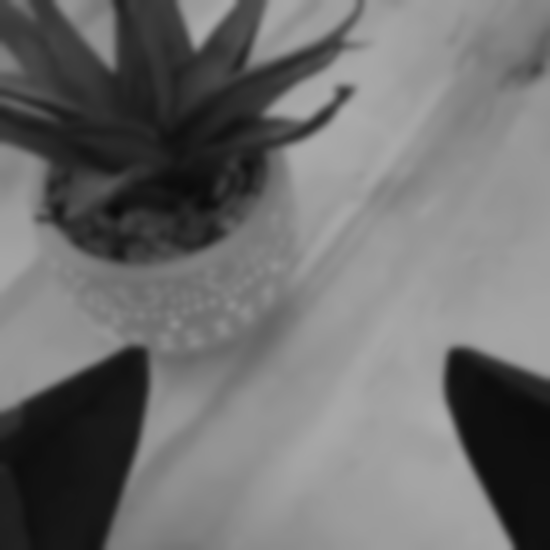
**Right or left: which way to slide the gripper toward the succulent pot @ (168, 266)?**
left

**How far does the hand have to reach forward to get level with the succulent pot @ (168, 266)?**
44 millimetres

